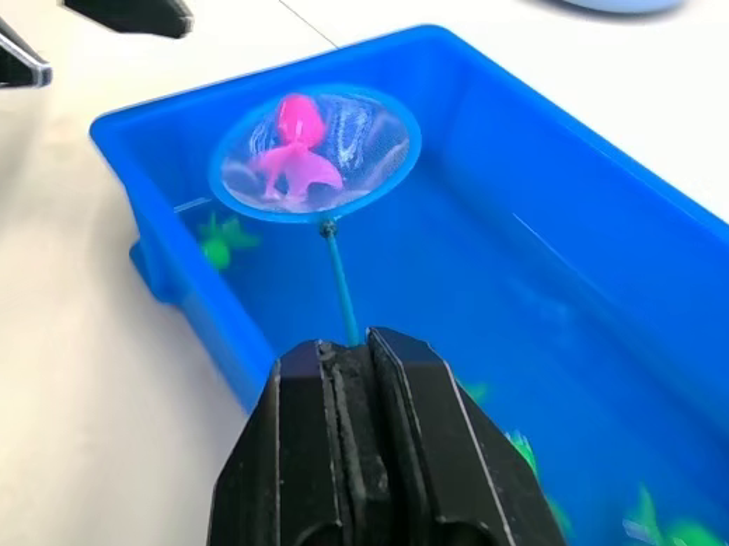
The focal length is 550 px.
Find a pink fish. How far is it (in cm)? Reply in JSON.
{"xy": [300, 126], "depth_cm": 18.1}
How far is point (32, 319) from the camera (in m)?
0.26
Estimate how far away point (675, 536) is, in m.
0.19
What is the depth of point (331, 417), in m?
0.07
